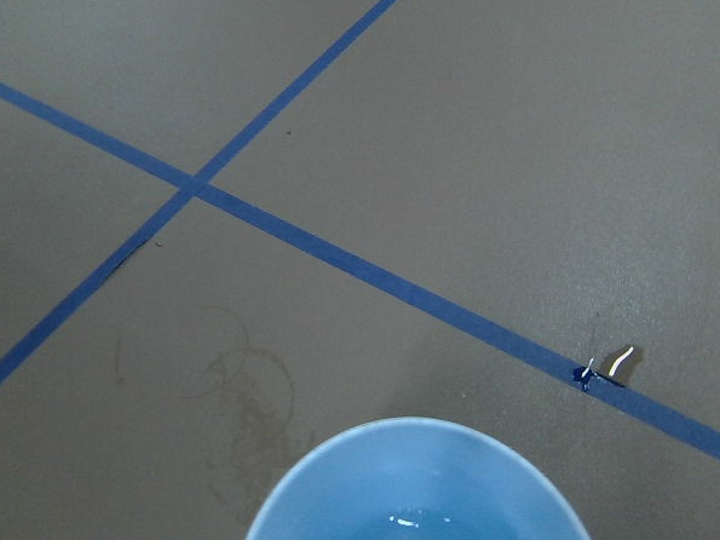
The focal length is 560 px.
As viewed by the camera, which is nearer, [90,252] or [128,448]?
[128,448]

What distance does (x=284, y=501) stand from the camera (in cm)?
15.8

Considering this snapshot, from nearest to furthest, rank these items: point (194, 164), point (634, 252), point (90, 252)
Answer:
point (634, 252) < point (90, 252) < point (194, 164)

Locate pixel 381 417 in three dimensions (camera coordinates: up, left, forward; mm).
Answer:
(-57, -8, 216)

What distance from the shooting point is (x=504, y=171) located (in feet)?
0.918

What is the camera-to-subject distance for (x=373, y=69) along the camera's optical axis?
0.333 metres

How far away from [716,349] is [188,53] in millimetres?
333

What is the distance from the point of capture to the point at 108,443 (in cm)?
22.0

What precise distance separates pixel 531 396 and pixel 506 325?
32mm

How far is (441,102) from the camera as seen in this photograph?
31.2cm

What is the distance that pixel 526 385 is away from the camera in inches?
8.60

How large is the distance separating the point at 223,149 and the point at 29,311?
0.412 ft

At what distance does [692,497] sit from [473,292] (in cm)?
10.8

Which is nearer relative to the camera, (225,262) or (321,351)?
(321,351)

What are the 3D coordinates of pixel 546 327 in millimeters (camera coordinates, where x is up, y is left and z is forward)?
(-24, -77, 231)

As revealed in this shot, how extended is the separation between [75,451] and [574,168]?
25.6cm

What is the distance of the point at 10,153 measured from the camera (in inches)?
12.67

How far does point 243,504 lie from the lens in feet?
0.665

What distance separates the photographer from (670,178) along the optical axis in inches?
10.57

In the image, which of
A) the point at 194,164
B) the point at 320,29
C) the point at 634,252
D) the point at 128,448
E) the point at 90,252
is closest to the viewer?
the point at 128,448

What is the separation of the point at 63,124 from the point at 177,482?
233 mm

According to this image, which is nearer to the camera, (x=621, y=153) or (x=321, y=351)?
(x=321, y=351)

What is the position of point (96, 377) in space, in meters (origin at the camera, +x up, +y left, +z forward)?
(-0.046, 0.112, 0.236)
